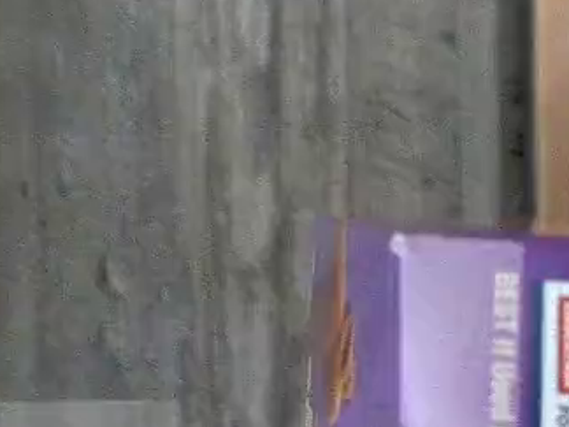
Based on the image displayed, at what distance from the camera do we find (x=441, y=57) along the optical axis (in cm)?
46.1

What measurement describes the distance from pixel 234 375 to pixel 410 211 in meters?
0.104

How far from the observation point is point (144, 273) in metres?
0.453

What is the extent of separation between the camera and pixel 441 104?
46.1 centimetres

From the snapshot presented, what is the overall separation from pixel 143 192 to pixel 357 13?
0.121 metres

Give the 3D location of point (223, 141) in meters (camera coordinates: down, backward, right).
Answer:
(-0.031, -0.456, -0.026)

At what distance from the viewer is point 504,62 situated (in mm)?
462

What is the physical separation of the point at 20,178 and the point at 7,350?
74 millimetres

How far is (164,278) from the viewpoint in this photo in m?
0.453

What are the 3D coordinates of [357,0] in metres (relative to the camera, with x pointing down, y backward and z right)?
(-0.092, -0.460, 0.031)

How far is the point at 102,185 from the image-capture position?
17.83 inches

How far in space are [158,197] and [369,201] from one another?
91 millimetres

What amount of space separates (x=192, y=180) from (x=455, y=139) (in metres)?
0.115

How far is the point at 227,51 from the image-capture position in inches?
17.98

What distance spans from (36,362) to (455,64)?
0.222m

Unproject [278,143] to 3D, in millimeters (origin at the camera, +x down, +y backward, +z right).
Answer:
(-30, -457, -3)

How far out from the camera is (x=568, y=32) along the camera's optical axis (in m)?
0.393

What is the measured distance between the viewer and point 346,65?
45.9cm
